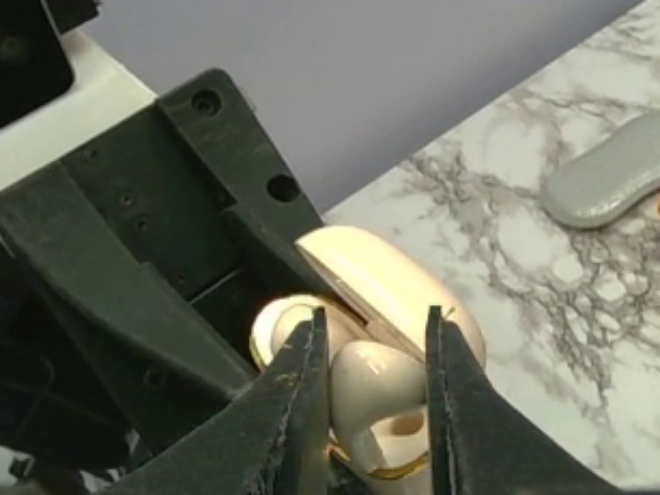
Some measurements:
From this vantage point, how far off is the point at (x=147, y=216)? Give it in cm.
23.4
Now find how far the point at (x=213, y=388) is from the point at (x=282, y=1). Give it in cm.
63.2
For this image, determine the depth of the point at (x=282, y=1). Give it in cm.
76.7
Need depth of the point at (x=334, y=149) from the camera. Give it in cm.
86.4
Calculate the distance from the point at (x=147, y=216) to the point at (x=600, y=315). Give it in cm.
47.2
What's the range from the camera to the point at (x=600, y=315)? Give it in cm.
62.7
